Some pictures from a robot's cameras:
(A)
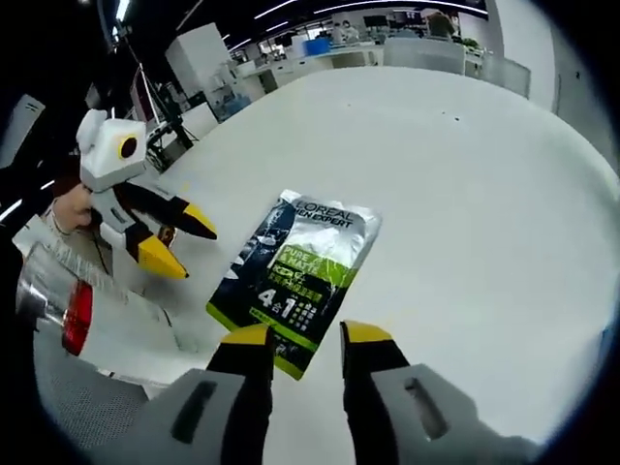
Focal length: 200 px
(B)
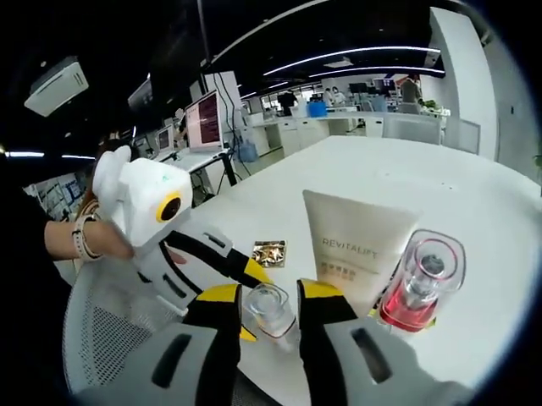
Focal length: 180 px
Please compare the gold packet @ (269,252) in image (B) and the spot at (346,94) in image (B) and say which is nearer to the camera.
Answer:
the gold packet @ (269,252) in image (B)
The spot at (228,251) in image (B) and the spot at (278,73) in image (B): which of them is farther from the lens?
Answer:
the spot at (278,73) in image (B)
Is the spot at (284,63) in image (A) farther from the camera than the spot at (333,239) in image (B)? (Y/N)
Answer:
Y
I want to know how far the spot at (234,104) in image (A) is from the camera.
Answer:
285.4 cm
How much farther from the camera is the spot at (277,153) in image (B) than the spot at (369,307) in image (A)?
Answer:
357.3 cm
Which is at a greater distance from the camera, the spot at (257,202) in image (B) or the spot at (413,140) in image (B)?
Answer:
the spot at (413,140) in image (B)
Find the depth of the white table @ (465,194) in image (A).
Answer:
16.3 cm
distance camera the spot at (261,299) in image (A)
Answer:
16.2 cm
